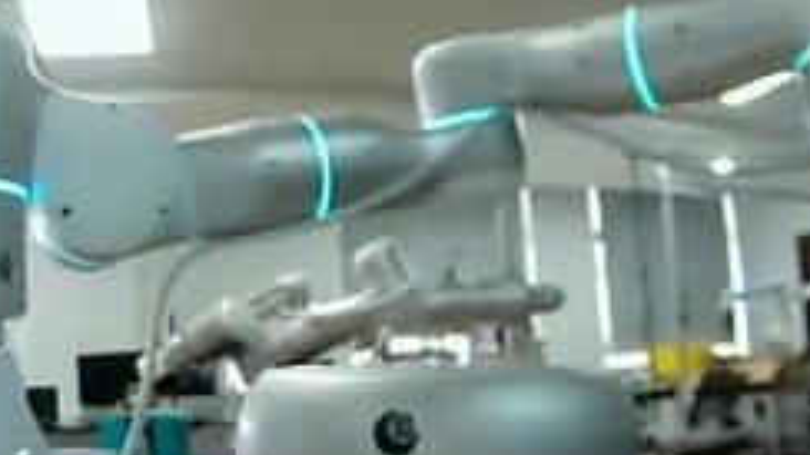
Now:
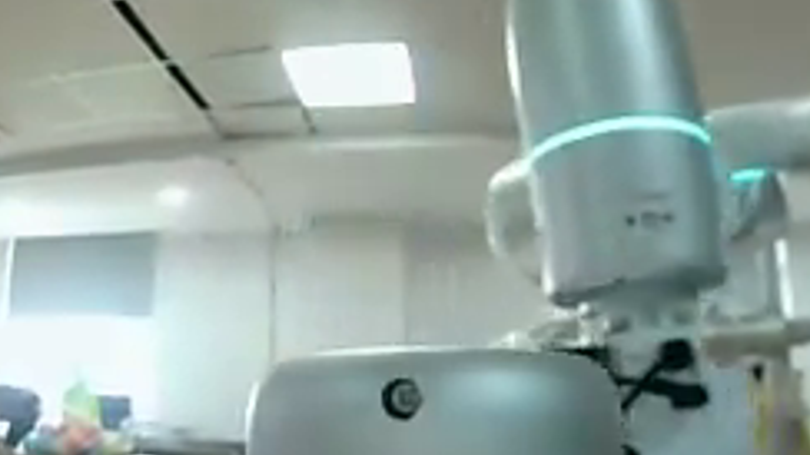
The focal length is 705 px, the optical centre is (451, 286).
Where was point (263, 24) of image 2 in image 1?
out of view
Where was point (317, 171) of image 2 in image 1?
hidden
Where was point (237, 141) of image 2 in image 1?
out of view
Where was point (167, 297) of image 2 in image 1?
out of view
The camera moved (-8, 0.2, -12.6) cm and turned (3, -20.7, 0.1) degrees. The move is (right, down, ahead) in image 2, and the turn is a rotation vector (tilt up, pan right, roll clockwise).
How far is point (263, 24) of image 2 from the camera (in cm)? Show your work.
In image 1: out of view, so can't triangulate
Depth by eye ≈ 289.1 cm
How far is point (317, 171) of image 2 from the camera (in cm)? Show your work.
In image 1: hidden, so can't triangulate
Depth by eye ≈ 441.1 cm
